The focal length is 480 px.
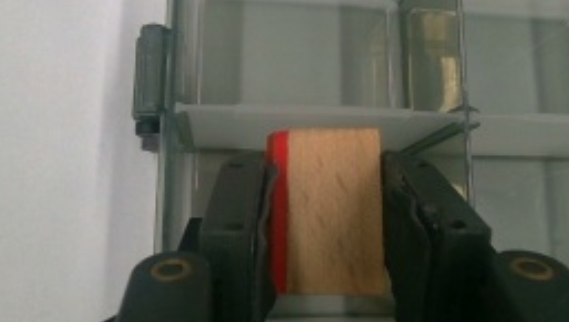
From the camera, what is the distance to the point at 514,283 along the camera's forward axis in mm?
64

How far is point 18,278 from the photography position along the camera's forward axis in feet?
0.420

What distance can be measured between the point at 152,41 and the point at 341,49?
6.2 cm

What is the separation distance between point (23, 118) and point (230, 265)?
97mm

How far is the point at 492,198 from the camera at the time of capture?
14.7cm

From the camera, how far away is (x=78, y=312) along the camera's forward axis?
0.129 metres

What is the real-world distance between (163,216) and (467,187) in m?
0.064

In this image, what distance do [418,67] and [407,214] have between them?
71 millimetres

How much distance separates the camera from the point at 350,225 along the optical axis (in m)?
0.086

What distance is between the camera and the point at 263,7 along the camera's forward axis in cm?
14.7

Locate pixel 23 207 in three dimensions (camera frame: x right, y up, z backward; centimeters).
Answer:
(-7.1, -1.3, -13.1)

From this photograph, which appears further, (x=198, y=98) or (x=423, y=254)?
(x=198, y=98)

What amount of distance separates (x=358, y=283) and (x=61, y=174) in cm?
9.2

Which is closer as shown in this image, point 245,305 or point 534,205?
point 245,305

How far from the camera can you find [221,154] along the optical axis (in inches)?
5.47

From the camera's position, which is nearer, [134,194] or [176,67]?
[176,67]

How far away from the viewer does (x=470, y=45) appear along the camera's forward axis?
154 millimetres

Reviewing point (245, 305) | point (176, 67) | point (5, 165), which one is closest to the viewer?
point (245, 305)

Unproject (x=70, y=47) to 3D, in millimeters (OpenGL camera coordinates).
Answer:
(-62, 33, -139)

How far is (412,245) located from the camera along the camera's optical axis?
0.075 m

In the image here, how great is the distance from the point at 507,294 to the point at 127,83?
115mm

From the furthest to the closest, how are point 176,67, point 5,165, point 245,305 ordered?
point 5,165 > point 176,67 > point 245,305

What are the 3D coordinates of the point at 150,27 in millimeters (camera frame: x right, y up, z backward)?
(-31, 31, -111)
